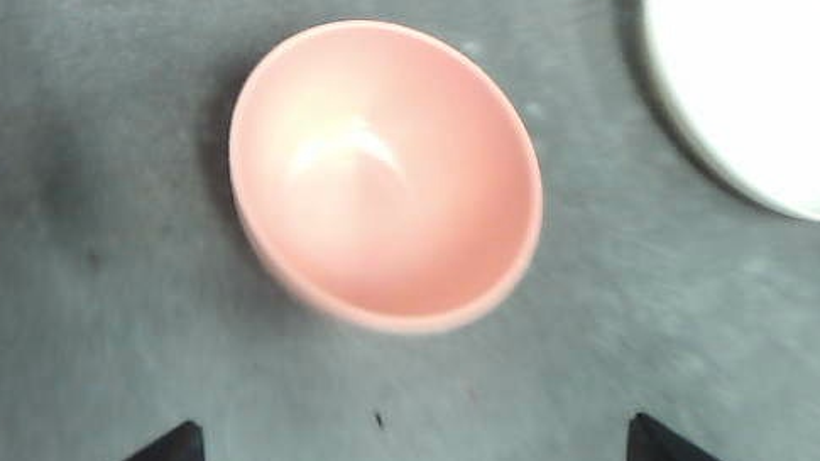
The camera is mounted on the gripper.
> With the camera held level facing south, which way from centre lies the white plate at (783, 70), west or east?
west
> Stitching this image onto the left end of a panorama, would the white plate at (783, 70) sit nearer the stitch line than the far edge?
yes
